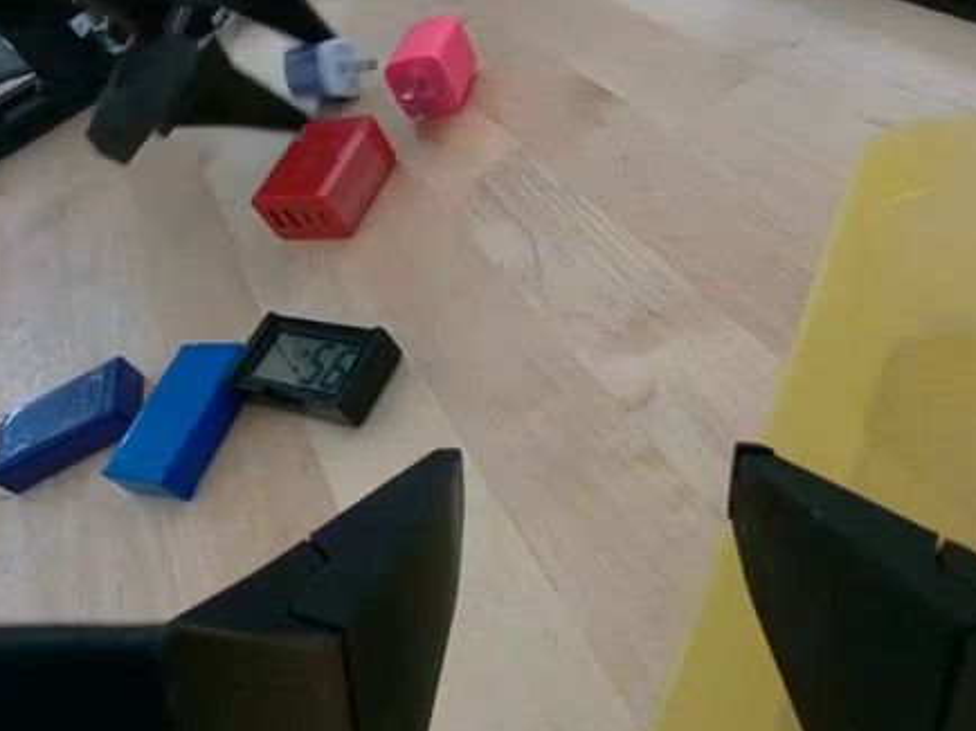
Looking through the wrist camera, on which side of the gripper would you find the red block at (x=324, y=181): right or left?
left
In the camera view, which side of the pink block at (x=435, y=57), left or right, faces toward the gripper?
right
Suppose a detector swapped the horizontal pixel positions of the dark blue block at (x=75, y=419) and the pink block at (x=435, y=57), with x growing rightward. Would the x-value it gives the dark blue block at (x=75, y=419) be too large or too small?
too large
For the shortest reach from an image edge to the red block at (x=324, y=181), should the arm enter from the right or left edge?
left
